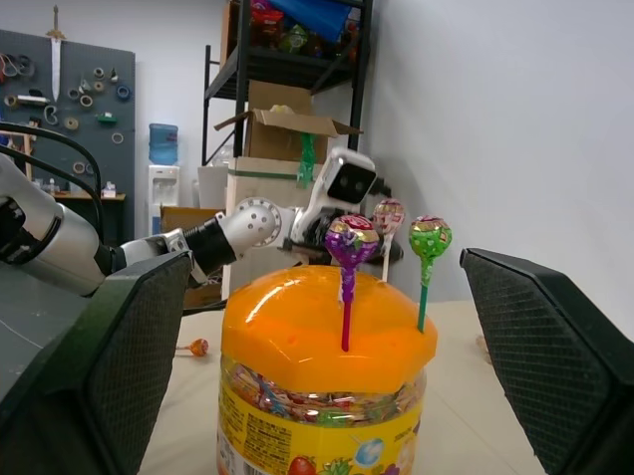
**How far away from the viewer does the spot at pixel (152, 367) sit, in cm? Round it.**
approximately 7 cm

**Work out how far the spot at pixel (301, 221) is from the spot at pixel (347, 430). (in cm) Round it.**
approximately 22 cm

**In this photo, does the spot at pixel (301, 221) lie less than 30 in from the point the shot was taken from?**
yes

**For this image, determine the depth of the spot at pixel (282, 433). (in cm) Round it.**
approximately 22 cm

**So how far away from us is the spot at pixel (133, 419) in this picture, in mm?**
approximately 67 mm

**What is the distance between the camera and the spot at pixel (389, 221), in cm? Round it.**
approximately 31 cm

